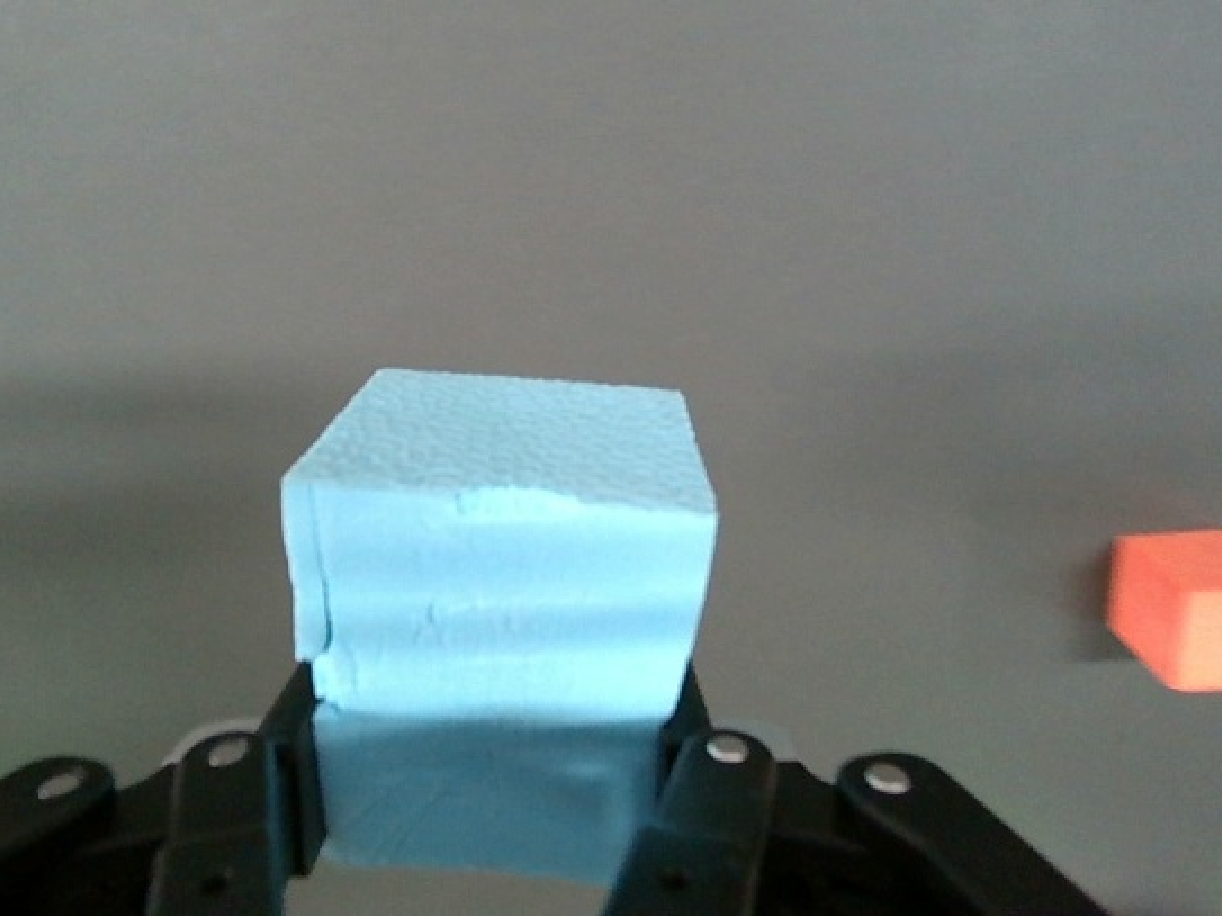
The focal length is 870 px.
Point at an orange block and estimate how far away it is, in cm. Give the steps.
Location: (1180, 595)
Edges: (1180, 534), (1180, 689)
Size in the image = 689 − 534 = 155 px
Actual size ≈ 8.6 cm
Distance from the camera = focal length × actual size / size in the image = 870 × 8.6 / 155 = 48.3 cm
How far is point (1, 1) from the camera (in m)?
0.448
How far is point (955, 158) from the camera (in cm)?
44.8
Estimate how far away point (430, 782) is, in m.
0.128
